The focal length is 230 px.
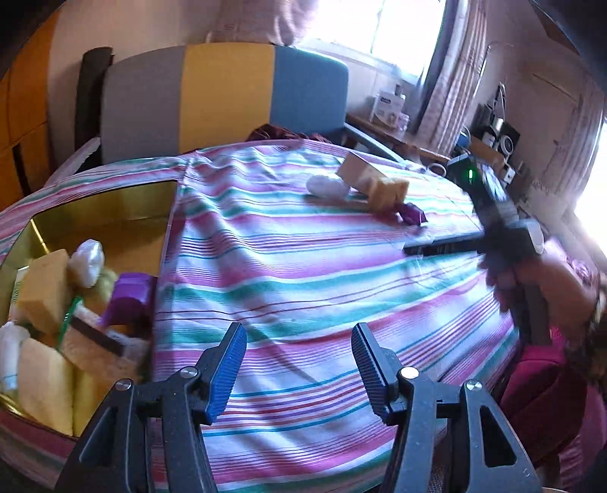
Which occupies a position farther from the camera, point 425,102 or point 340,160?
point 425,102

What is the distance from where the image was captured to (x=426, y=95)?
1.160m

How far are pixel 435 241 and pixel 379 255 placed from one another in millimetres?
99

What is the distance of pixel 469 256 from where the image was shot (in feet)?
1.174

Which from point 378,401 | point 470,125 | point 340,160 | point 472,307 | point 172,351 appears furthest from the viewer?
point 470,125

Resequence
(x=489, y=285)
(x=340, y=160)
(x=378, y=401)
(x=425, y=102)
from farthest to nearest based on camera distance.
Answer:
(x=425, y=102)
(x=340, y=160)
(x=489, y=285)
(x=378, y=401)

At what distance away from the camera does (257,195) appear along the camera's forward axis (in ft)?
1.125

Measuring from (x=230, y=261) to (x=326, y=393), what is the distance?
0.522ft

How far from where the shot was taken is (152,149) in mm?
740

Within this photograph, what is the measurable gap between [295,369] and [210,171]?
0.357 meters

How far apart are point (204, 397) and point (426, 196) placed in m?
0.624

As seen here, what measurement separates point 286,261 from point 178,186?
0.155m

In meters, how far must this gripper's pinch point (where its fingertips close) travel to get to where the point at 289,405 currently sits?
0.072

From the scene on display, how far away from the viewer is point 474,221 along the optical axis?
50.3 centimetres

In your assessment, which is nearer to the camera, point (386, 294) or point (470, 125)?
point (386, 294)

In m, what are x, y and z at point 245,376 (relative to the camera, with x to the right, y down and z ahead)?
(-0.040, 0.085, 0.161)

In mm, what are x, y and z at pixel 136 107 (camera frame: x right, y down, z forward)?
(-652, -630, 603)

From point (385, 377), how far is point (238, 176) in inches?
14.34

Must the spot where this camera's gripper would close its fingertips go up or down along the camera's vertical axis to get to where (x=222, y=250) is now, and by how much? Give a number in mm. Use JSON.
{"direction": "up", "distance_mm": 50}

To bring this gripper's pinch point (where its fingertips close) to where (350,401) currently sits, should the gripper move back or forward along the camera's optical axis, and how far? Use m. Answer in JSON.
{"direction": "forward", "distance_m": 0.028}

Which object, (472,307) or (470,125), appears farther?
(470,125)

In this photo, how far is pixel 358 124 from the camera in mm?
1124

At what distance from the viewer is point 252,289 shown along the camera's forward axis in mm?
217

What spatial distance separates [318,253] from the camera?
277 mm

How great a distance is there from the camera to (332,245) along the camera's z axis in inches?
11.55

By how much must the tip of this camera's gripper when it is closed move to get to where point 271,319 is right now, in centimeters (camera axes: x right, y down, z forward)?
(-2.3, 1.3, 6.9)

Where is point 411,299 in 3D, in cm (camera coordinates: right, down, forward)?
(13.3, 4.1, 25.2)
